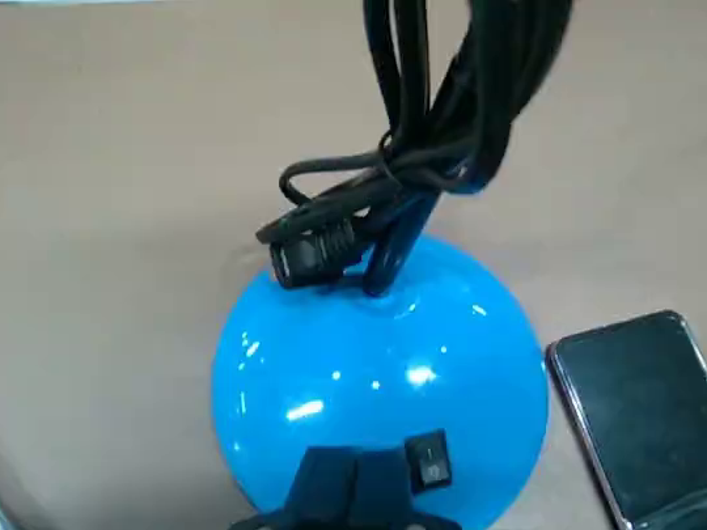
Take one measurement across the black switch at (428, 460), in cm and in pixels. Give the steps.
Real span ≈ 1.9 cm
Opposite edges: (423, 433), (434, 489)
Apparent span = sqrt((434 - 423)^2 + (489 - 433)^2) = 57 px
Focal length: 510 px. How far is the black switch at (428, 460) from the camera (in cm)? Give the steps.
Depth = focal length * real span / apparent span = 510 * 1.9 / 57 = 17.0 cm
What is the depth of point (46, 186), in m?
0.219
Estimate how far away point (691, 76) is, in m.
0.315
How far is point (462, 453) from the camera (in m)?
0.204
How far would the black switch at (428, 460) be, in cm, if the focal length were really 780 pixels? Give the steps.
Depth = focal length * real span / apparent span = 780 * 1.9 / 57 = 26.0 cm
